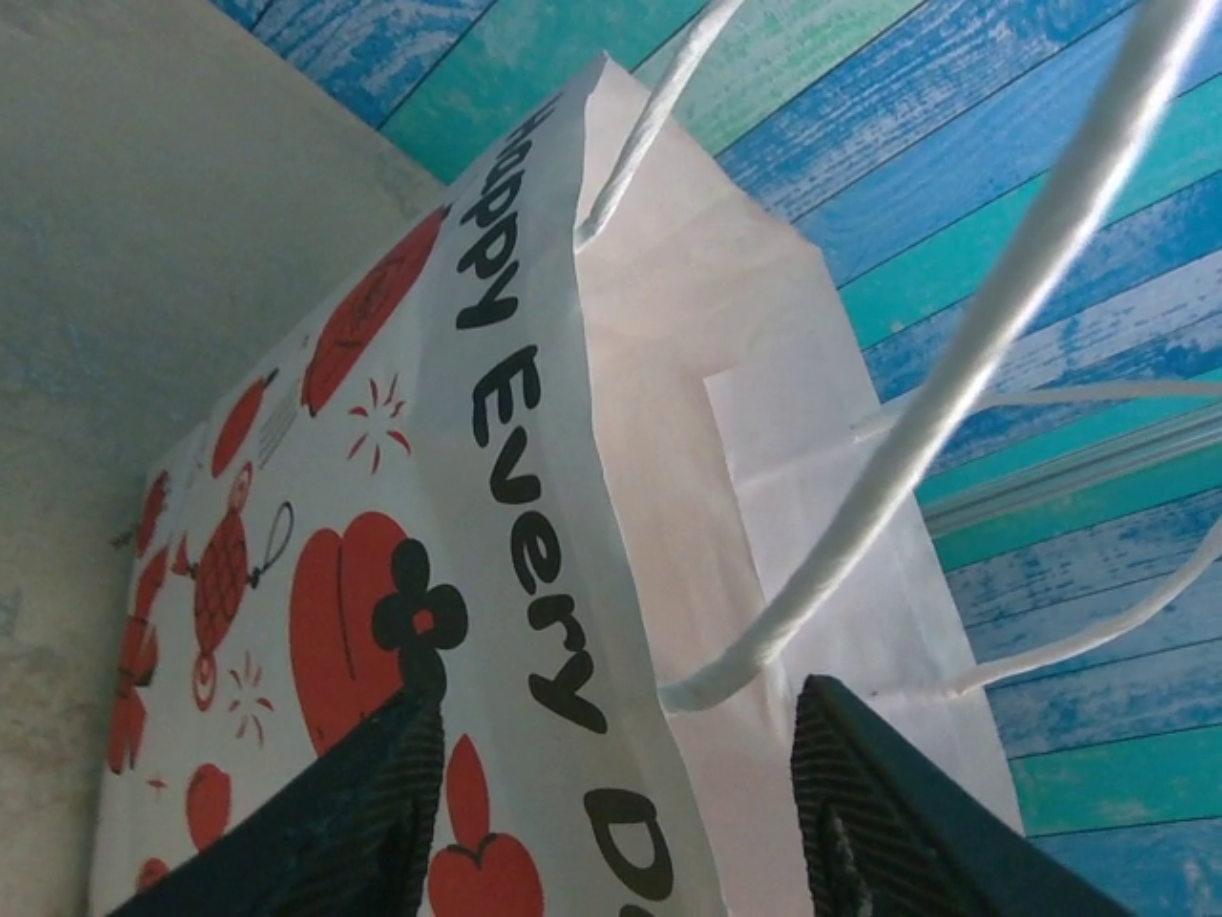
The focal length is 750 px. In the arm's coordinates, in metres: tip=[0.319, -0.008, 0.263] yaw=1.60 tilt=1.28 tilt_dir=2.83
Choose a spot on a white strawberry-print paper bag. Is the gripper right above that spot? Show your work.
White strawberry-print paper bag: pixel (485, 488)
Spot straight below the gripper: (12, 902)
Error right in the picture ≈ -0.010 m, after correcting for the viewing angle (in raw pixels, the point is right of the landing spot)
Error up in the picture ≈ 0.040 m
Picture right, in the arm's axes = (cos(yaw), sin(yaw)) = (cos(1.60), sin(1.60)) = (-0.029, 1.000)
Picture up, in the arm's axes = (-sin(yaw), cos(yaw)) = (-1.000, -0.029)
Move = error right · picture right + error up · picture up = -0.010 · (-0.029, 1.000) + 0.040 · (-1.000, -0.029) = (-0.040, -0.011) m
Target = tip + move = (0.319, -0.008) + (-0.040, -0.011) = (0.279, -0.019) m
Distance to move = √((-0.040)² + (-0.011)²) = 0.041 m
Lined up (within 0.02 m)? 0.041 ≥ 0.02, so no
